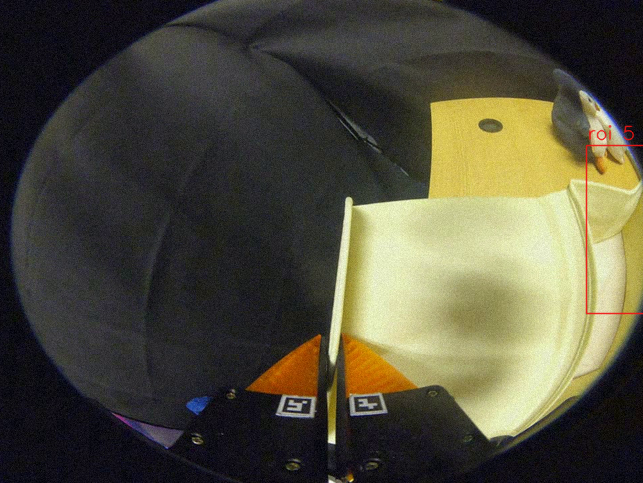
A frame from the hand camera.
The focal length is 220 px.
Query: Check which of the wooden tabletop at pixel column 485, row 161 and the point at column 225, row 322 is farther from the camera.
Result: the point at column 225, row 322
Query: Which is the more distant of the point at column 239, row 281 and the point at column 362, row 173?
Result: the point at column 362, row 173
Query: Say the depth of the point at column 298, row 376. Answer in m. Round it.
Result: about 0.09 metres
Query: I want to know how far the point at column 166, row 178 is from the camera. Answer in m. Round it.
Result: about 0.38 metres
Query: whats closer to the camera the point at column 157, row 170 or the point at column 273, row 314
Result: the point at column 157, row 170
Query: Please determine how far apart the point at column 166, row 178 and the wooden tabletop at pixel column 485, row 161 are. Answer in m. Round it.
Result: about 0.66 metres
